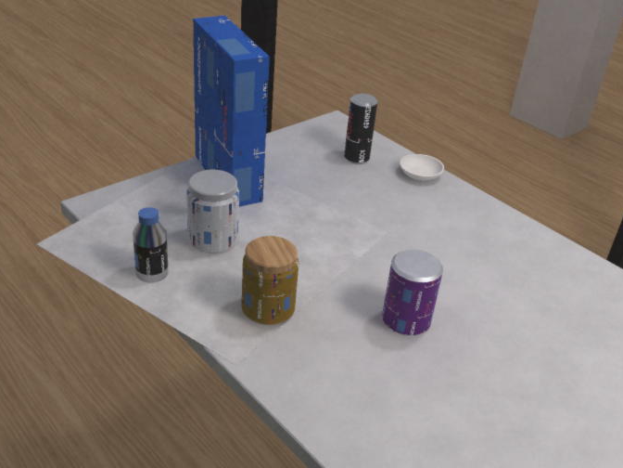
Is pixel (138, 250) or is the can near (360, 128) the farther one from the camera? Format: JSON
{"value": "can near (360, 128)"}
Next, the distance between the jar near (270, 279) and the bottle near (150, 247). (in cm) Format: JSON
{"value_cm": 20}
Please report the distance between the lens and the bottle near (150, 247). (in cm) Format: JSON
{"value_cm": 110}
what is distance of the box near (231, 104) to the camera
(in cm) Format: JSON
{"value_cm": 122}
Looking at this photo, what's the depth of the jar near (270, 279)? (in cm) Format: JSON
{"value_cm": 103}
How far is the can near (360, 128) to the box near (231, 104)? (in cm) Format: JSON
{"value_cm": 32}
